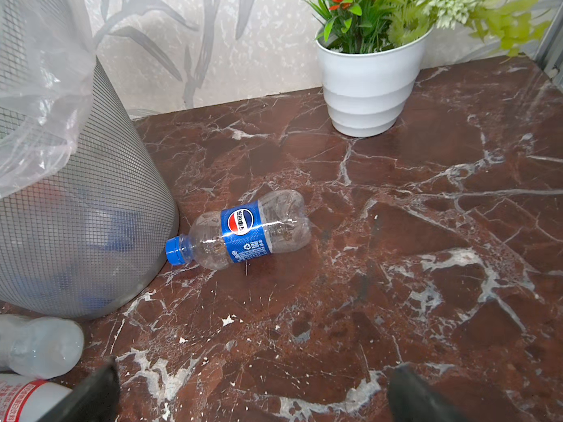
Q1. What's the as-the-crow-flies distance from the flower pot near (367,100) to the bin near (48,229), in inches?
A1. 14.1 in

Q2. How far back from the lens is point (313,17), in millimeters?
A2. 454 mm

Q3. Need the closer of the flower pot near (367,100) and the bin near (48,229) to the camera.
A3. the bin

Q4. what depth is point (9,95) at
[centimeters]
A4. 14.0 cm

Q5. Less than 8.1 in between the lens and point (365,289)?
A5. no

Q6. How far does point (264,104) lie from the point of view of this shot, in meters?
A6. 0.498 m

